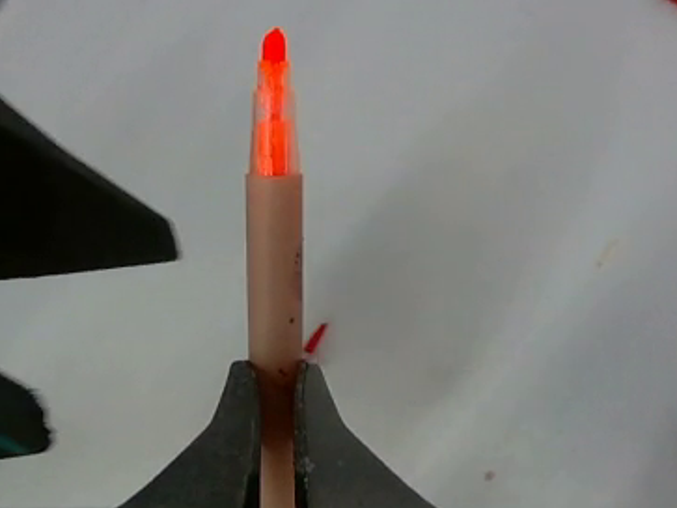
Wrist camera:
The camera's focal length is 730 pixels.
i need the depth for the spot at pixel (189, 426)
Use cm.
35.1
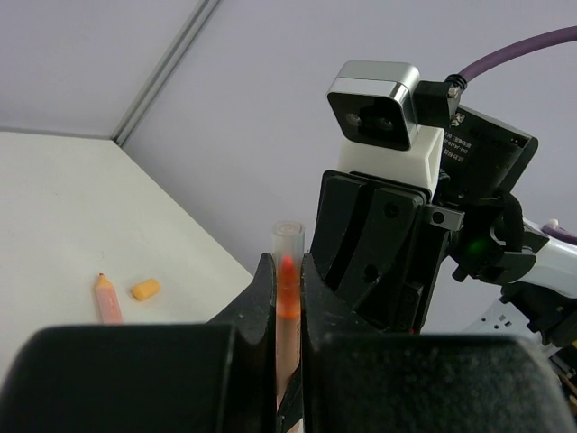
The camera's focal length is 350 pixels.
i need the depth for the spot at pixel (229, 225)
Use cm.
86.2
